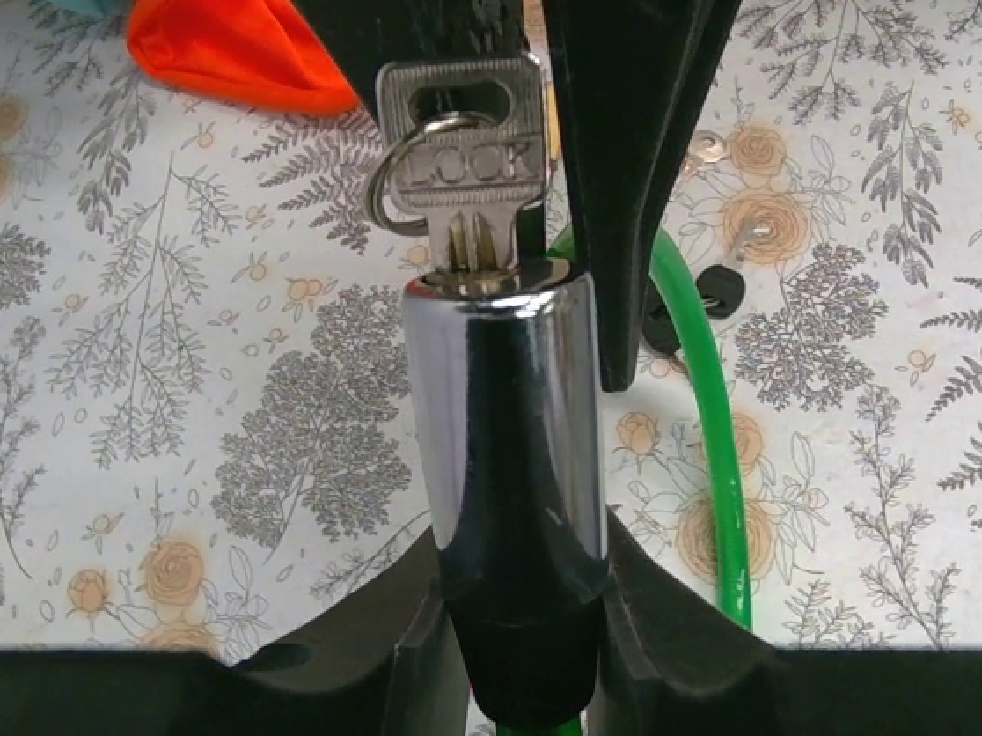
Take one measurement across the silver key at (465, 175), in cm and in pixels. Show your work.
Real size: about 2.3 cm
Endpoints: (459, 60), (470, 269)
Apparent size = sqrt((470 - 459)^2 + (269 - 60)^2) = 209 px
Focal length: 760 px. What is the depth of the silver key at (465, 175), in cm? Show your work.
Depth = focal length * real size / apparent size = 760 * 2.3 / 209 = 8.4 cm
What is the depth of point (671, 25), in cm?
8.8
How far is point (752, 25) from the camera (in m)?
0.387
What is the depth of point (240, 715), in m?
0.040
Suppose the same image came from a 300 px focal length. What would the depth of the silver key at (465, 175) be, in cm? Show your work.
Depth = focal length * real size / apparent size = 300 * 2.3 / 209 = 3.3 cm
